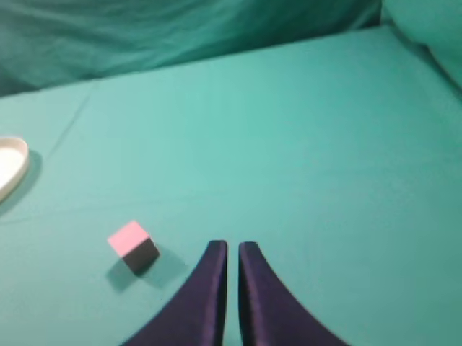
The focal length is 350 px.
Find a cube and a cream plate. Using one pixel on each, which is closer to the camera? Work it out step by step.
Cube: at (132, 243), depth ≈ 31.8 cm
Cream plate: at (13, 148), depth ≈ 54.2 cm
Comparison: 31.8 < 54.2
Answer: cube
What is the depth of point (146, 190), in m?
0.415
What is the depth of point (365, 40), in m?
0.561
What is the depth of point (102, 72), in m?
0.710
